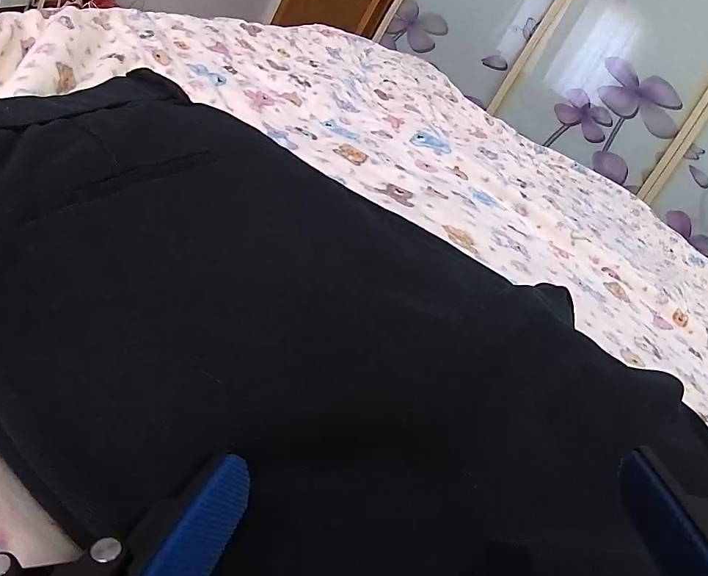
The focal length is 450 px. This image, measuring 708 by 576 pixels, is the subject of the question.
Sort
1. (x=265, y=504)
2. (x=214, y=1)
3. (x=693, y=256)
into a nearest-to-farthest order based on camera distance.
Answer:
(x=265, y=504) < (x=693, y=256) < (x=214, y=1)

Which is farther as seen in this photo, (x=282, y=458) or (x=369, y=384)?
(x=369, y=384)

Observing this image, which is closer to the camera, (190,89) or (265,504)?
(265,504)

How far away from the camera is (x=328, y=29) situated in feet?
2.489

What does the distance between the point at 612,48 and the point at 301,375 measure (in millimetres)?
2226

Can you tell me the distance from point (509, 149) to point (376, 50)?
0.363 metres

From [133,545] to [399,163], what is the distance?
1.383ft

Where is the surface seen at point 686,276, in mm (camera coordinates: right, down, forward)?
(727, -42, 801)

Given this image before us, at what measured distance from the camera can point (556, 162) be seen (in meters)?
1.062

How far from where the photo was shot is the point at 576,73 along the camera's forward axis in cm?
176.3

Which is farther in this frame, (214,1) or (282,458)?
(214,1)

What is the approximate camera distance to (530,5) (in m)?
1.735

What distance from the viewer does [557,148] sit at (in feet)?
6.333

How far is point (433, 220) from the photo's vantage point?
353mm

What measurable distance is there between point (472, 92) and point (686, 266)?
1.477 metres

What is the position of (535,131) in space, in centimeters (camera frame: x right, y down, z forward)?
(84.1, -77.4, 195.1)

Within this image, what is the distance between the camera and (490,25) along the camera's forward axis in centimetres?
185.7

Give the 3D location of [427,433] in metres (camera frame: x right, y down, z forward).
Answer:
(0.025, 0.051, 0.150)

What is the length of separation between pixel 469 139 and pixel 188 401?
2.290ft

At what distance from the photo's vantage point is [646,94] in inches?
64.47

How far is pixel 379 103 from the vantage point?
0.643 m

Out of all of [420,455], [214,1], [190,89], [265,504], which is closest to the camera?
[265,504]

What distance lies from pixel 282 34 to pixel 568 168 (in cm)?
80.5
